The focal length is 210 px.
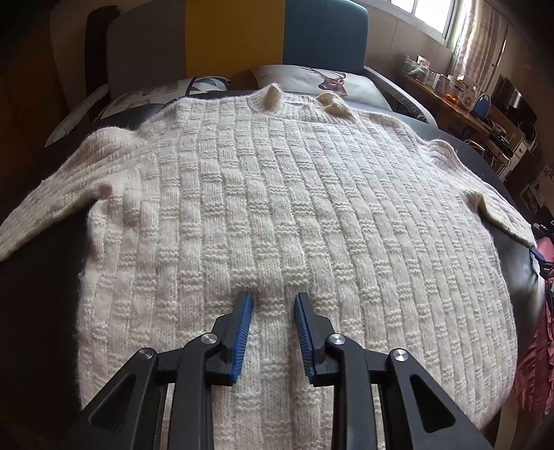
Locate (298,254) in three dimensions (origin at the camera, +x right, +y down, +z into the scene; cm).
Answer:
(1.7, 0.9, 14.4)

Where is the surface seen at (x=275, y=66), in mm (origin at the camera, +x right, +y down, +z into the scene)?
(6, -649, 598)

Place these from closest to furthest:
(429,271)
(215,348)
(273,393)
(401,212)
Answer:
(215,348) < (273,393) < (429,271) < (401,212)

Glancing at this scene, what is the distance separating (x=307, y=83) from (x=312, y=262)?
69.0cm

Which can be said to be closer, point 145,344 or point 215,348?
point 215,348

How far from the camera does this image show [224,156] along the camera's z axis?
7.56 inches

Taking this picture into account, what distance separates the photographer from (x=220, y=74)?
0.64 meters

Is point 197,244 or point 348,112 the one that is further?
point 348,112

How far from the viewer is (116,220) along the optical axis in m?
0.14

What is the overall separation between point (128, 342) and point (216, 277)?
0.07 m

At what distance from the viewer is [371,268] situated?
144 millimetres

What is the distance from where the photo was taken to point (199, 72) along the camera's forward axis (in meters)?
0.61

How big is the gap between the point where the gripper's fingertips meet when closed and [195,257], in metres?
0.06

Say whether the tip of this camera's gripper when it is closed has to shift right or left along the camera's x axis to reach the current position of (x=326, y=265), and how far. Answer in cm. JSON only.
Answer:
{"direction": "right", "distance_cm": 3.7}

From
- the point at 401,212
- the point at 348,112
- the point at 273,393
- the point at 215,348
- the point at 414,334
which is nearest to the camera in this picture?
the point at 215,348

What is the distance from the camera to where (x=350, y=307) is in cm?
12.8

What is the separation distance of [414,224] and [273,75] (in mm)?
703

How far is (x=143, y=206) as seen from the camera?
144 mm

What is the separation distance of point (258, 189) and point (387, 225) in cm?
11.6

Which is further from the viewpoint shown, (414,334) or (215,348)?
(414,334)

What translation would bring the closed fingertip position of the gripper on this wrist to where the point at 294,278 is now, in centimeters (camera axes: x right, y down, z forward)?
(1.4, -1.1, 0.3)

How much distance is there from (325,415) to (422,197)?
0.773 ft

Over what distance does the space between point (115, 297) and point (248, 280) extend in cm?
9.4

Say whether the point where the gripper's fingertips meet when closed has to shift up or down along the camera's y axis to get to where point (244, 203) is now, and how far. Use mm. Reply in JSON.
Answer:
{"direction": "up", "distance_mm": 64}

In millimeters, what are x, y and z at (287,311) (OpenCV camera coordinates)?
(8, 42, 124)

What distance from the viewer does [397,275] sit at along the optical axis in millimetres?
144

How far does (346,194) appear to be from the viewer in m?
0.18
